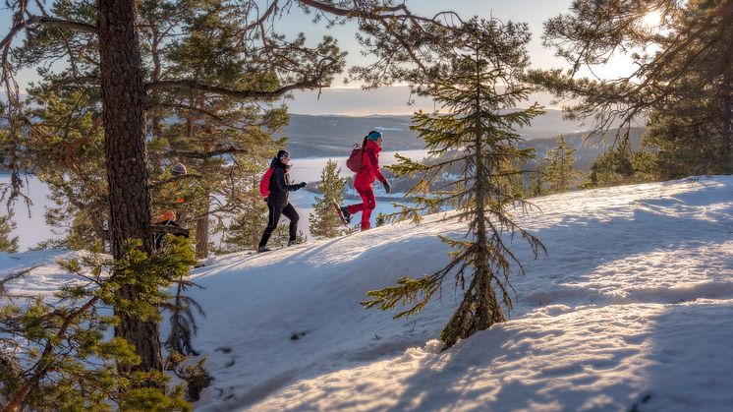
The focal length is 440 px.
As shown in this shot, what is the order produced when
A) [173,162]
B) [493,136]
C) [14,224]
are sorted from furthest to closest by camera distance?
[14,224] > [173,162] > [493,136]

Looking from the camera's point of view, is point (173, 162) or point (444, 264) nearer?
point (444, 264)

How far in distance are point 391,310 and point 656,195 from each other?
662 cm

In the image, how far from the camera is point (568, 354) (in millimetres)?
3148

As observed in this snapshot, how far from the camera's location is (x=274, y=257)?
9.38 metres

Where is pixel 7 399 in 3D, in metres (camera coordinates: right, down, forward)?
(-2.40, 1.29, 2.91)

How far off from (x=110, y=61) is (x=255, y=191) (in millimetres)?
10970

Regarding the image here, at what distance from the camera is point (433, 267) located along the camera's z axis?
6.68 metres

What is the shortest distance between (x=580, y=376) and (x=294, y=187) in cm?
716

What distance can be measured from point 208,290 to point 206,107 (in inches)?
344

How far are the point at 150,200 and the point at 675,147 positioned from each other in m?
20.4

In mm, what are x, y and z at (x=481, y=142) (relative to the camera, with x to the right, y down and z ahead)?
(1068, -591, 4027)

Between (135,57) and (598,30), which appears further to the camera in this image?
(598,30)

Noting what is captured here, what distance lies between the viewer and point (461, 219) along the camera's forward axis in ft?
13.6

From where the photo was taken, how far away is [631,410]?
2.37 metres

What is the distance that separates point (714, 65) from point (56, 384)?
378 inches

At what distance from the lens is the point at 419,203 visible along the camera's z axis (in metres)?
4.01

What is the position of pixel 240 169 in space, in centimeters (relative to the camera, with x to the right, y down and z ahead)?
(-199, -57, 686)

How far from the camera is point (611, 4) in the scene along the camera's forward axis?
7.51 metres

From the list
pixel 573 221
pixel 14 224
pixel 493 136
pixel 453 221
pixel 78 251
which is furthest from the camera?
pixel 14 224

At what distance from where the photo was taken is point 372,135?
9375 millimetres

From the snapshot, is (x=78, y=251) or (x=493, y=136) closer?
(x=493, y=136)

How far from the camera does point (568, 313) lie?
14.5 feet
